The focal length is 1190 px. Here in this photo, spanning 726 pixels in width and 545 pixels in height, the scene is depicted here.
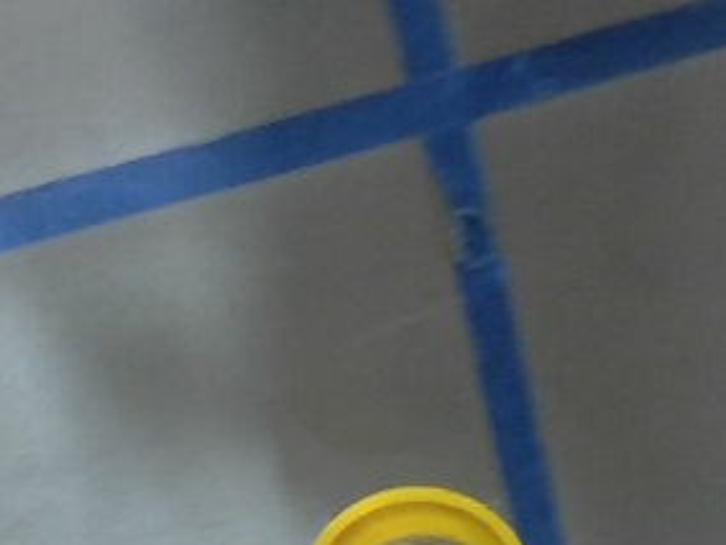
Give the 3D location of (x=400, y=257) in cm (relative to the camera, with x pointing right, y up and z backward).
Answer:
(0.7, 0.3, -23.8)

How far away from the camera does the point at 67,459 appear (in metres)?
0.236

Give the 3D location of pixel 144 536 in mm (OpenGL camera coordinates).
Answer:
(-45, -54, -239)

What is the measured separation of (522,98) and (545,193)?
19 mm

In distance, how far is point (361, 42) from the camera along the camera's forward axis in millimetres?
234

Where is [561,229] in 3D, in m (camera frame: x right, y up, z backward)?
(0.040, 0.009, -0.241)

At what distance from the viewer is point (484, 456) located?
24.4 cm

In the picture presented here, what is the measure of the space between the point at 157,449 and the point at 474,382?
0.216ft

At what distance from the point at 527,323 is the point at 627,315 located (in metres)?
0.021

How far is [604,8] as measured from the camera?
238 millimetres

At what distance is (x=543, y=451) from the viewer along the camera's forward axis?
0.245 m

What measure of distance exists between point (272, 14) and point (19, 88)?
5.0 centimetres

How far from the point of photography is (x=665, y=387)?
247 millimetres

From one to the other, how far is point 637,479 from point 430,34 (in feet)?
0.331

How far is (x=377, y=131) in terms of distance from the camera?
23.5cm

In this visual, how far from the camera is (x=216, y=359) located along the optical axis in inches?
9.32

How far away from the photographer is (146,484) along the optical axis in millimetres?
238

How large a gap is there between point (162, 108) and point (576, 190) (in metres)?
0.083
